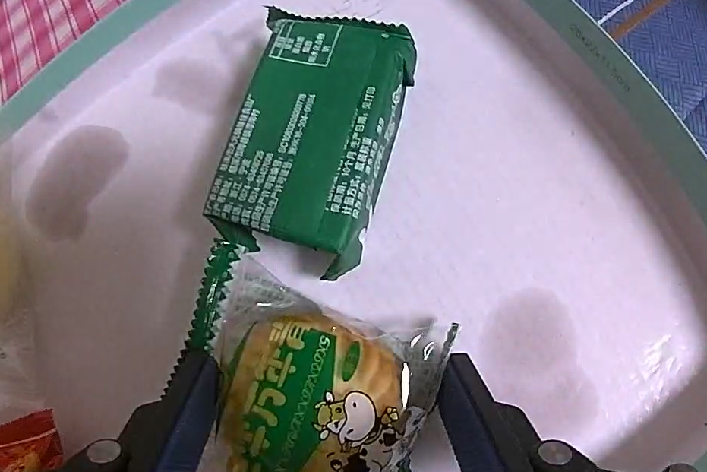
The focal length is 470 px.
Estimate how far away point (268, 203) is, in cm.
11.9
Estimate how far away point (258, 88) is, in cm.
12.9
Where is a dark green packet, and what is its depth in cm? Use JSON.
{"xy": [311, 139], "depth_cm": 12.2}
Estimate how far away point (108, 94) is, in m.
0.18
